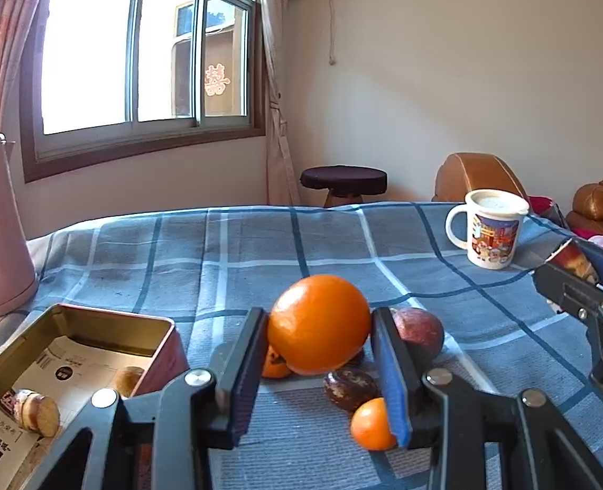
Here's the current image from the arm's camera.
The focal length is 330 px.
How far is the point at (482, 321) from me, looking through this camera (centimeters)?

approx. 29.9 cm

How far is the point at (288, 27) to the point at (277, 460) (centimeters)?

approx. 288.1 cm

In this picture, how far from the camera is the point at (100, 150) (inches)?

approx. 43.6 in

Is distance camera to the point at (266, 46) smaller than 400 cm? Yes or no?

yes

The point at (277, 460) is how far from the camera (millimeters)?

approx. 170 mm

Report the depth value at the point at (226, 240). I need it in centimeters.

approx. 44.1 cm

